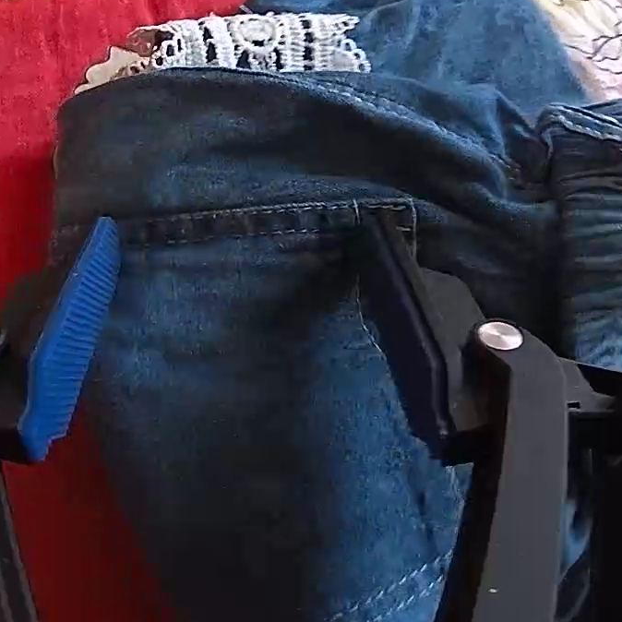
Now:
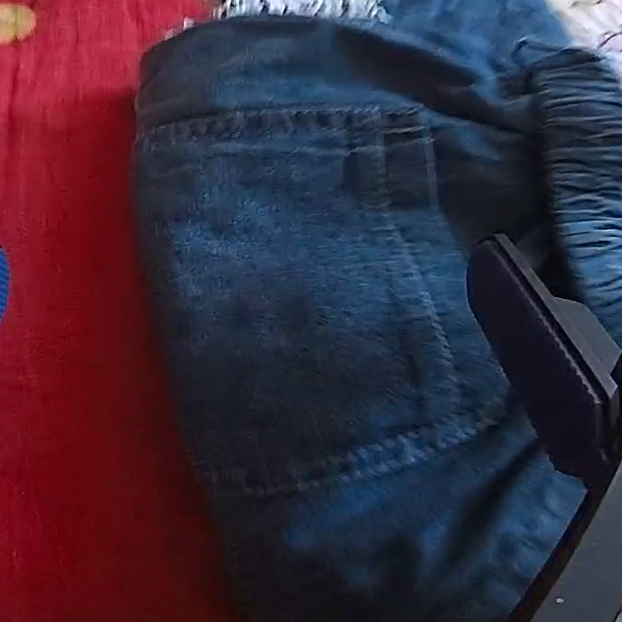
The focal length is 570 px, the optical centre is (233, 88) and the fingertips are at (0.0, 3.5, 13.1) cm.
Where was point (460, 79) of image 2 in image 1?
[462, 172]
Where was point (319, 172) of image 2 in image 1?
[291, 284]
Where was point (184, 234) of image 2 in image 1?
[130, 365]
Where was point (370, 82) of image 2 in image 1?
[346, 167]
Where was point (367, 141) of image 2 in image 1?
[347, 245]
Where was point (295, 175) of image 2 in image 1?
[261, 290]
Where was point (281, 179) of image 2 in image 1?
[243, 296]
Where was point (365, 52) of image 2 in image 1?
[339, 127]
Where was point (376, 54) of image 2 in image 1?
[353, 132]
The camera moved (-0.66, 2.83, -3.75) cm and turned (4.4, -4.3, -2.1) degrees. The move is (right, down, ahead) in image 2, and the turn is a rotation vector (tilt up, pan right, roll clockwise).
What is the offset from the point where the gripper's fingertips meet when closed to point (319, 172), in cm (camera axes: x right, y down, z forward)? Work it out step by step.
Match in image 1: (291, 284)
Lens distortion: small
Corrected for the turn = (291, 284) rotated by (-4.4, 4.3, 2.1) degrees = (329, 340)
Parallax in y = 340 − 172 = 168 px
Pixels from centre = 340 − 88 = 252 px
Depth = (focal length × move down − pixels from centre × move ahead) ÷ parallax = (570 × 2.83 − 252 × (-3.75)) ÷ 168 = (1613.1 − (-945)) ÷ 168 = 2558.1 ÷ 168 = 15.2 cm
Right of the camera = (x − centre x) × depth ÷ focal length = (319 − 233) × 15.2 ÷ 570 = 2.3 cm
Down from the camera = (y − centre y) × depth ÷ focal length = (172 − 88) × 15.2 ÷ 570 = 2.2 cm
Offset = (right, down, depth) − fingertips = (2.3, 2.2, 15.2) − (0.0, 3.5, 13.1) = (2.3, -1.3, 2.1) cm
Between the fingers? no
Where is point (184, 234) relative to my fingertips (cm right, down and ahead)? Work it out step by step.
Match in image 1: (130, 365)
Lens distortion: too large to triangulate
Depth by eye ≈ 13.8 cm
Right of the camera = (x − centre x) × depth ÷ focal length = (184 − 233) × 13.8 ÷ 570 = -1.2 cm
Down from the camera = (y − centre y) × depth ÷ focal length = (234 − 88) × 13.8 ÷ 570 = 3.5 cm
Offset = (right, down, depth) − fingertips = (-1.2, 3.5, 13.8) − (0.0, 3.5, 13.1) = (-1.2, 0.0, 0.7) cm
Between the fingers? maybe
